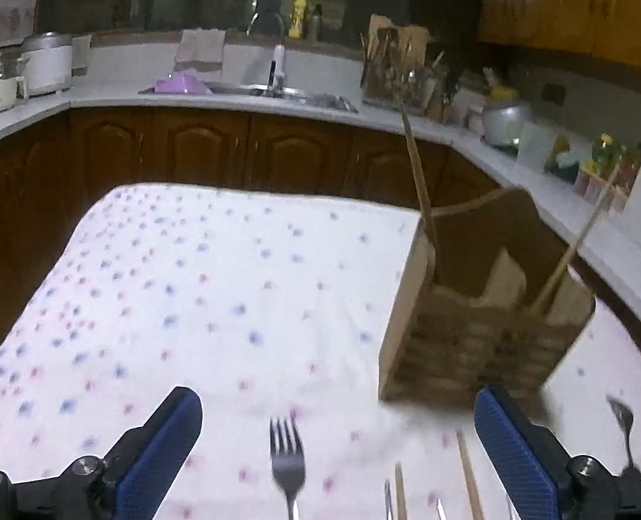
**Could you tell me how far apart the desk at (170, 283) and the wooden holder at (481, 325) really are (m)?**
That's roughly 0.303 meters.

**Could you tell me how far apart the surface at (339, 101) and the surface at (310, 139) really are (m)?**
That's roughly 0.379 meters.

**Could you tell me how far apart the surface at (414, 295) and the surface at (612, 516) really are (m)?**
That's roughly 0.209 meters.

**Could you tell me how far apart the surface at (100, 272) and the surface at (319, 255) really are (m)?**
That's roughly 0.266 meters.

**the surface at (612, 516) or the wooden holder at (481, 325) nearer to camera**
The surface at (612, 516) is closer.

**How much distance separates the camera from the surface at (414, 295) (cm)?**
The camera is 25.1 centimeters from the surface at (414, 295).

